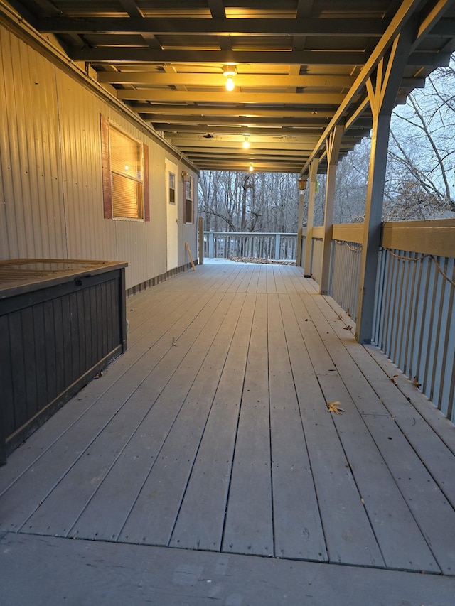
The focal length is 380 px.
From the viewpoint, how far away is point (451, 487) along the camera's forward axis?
1625mm

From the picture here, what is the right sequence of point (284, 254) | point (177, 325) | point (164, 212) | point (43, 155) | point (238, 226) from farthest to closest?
point (238, 226), point (284, 254), point (164, 212), point (177, 325), point (43, 155)

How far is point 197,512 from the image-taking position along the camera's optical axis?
4.78ft

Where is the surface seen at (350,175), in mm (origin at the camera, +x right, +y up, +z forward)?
(6337, 6538, 19312)

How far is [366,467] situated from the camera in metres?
1.76

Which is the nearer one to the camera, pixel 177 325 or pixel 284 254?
pixel 177 325

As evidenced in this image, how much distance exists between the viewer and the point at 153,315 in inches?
182

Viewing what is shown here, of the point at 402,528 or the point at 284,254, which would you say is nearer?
the point at 402,528

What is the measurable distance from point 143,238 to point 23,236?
127 inches

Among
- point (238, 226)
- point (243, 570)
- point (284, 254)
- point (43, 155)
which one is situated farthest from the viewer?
point (238, 226)

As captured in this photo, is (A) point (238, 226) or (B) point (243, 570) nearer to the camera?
(B) point (243, 570)

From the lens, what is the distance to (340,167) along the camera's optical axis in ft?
64.3

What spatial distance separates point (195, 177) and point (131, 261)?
6.10 m

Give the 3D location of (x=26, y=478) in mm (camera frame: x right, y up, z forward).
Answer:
(-867, -758, 1623)

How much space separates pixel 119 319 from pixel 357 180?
18898mm

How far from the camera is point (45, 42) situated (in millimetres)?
3166

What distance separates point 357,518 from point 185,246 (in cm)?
862

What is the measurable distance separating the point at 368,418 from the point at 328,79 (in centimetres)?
395

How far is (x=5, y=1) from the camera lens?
270cm

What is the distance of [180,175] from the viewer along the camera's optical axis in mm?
8805

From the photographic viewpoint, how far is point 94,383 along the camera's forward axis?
262 centimetres

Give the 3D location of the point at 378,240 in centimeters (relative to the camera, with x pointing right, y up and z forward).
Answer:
(145, 60, 360)

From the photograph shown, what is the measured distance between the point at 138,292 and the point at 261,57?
3774 mm
